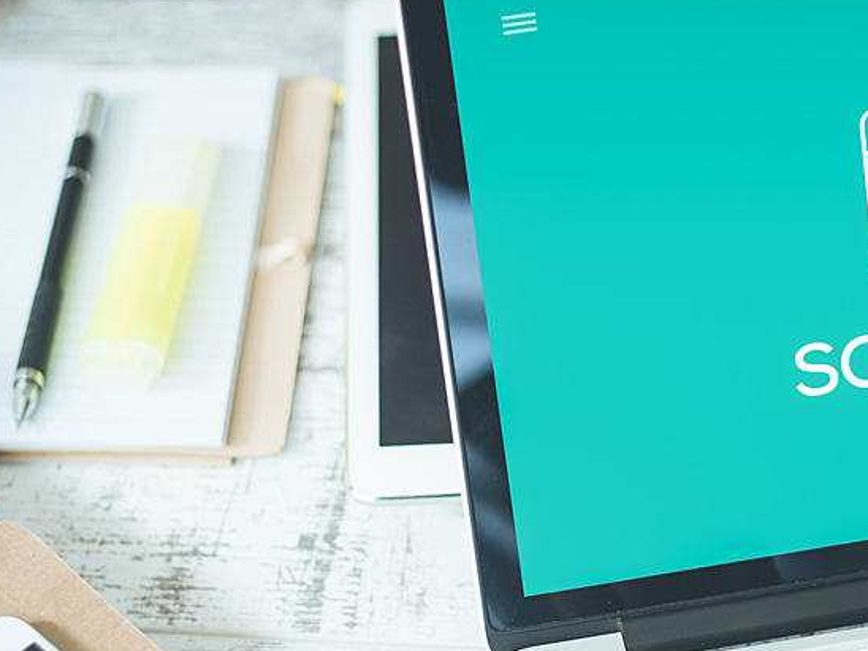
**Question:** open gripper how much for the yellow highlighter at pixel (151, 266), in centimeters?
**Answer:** roughly 2.8 cm

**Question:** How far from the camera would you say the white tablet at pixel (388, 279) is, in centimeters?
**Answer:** roughly 57.4 cm

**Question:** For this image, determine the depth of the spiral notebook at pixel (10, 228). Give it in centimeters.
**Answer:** roughly 59.5 cm

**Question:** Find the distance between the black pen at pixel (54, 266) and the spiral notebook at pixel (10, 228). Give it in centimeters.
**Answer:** roughly 3.3 cm

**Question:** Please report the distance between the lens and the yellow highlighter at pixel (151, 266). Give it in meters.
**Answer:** roughly 0.572 m

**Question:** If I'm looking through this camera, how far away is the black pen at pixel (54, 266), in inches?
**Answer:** roughly 22.7 in

